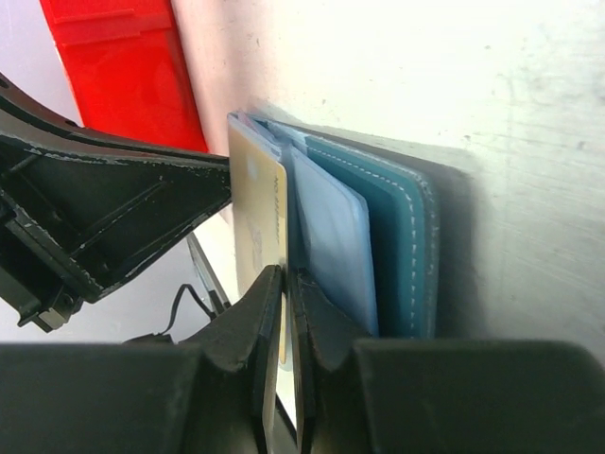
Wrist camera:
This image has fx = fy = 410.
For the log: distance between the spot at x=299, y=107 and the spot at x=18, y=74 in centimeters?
60
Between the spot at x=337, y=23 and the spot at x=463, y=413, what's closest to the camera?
spot at x=463, y=413
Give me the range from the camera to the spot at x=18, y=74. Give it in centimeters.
56
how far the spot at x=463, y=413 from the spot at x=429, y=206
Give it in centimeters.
5
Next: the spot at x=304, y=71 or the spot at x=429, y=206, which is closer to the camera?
spot at x=429, y=206
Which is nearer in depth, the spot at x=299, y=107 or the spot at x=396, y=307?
spot at x=396, y=307
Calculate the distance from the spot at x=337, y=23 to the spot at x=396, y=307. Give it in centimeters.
7
